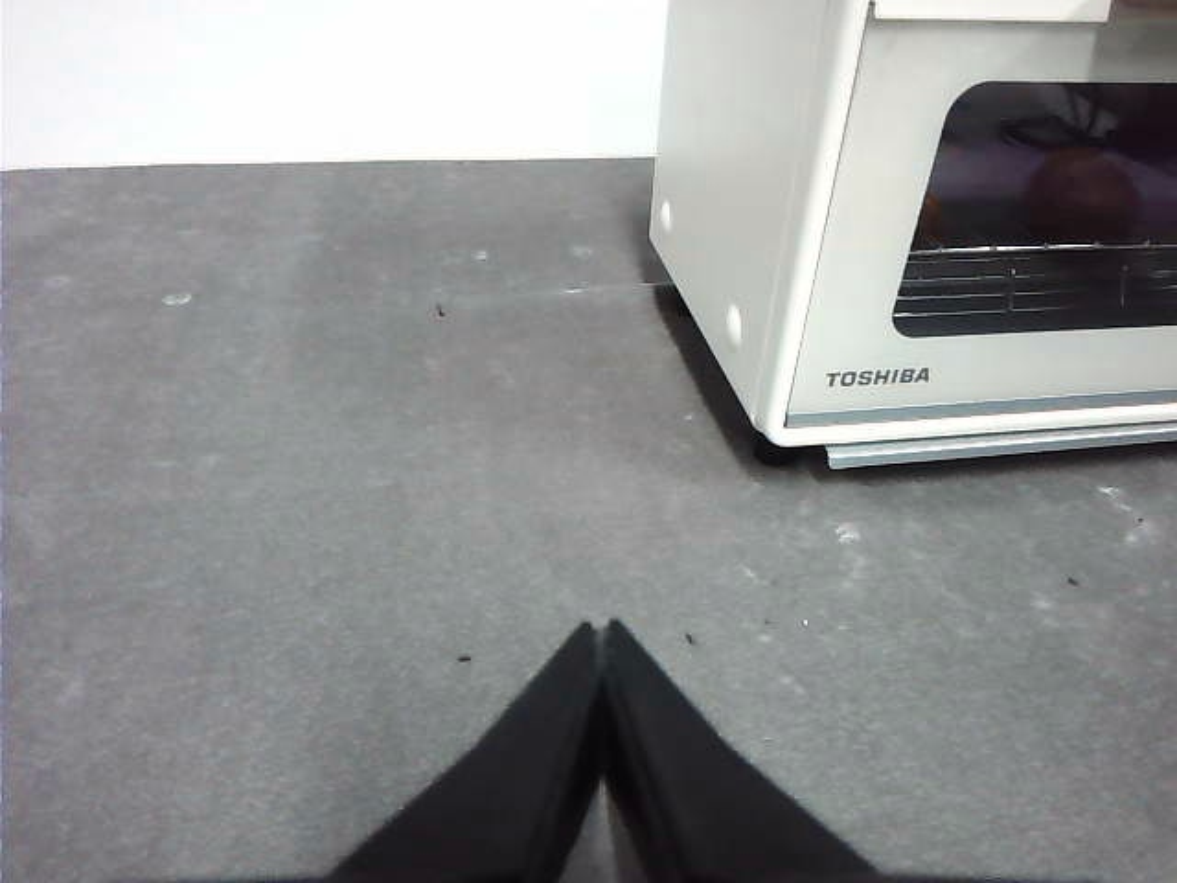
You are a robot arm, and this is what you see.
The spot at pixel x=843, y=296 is 0.092 m above the tabletop.
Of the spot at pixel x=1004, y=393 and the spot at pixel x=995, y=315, the spot at pixel x=1004, y=393 is lower.
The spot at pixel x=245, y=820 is 0.000 m above the tabletop.
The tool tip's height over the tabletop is 0.119 m.
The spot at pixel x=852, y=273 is 0.101 m above the tabletop.
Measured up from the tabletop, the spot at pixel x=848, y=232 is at 0.116 m.
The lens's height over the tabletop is 0.213 m.
